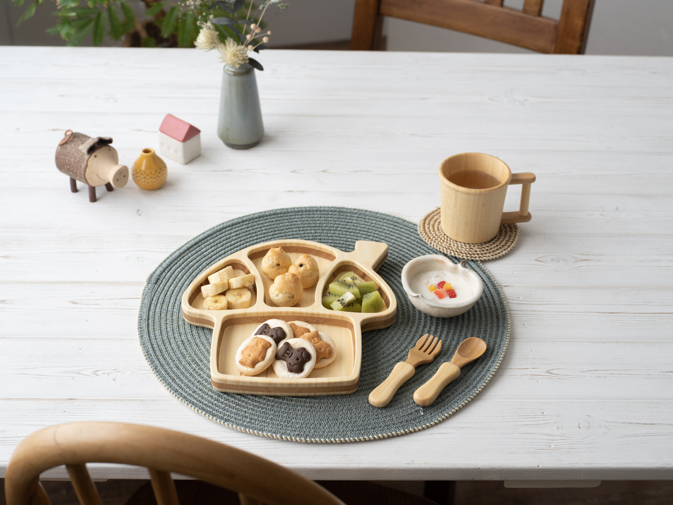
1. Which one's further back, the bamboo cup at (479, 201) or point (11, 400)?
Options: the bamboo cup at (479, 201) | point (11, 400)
the bamboo cup at (479, 201)
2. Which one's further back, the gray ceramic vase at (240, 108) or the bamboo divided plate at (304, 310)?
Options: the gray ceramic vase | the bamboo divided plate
the gray ceramic vase
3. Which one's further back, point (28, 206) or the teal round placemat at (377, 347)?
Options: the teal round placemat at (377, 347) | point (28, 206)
point (28, 206)
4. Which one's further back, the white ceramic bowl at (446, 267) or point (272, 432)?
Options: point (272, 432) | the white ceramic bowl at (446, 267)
the white ceramic bowl at (446, 267)
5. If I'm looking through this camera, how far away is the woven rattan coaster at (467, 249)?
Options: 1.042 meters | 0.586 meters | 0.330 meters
1.042 meters
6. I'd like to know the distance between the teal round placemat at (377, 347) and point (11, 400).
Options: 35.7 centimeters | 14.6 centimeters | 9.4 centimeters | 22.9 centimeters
35.7 centimeters
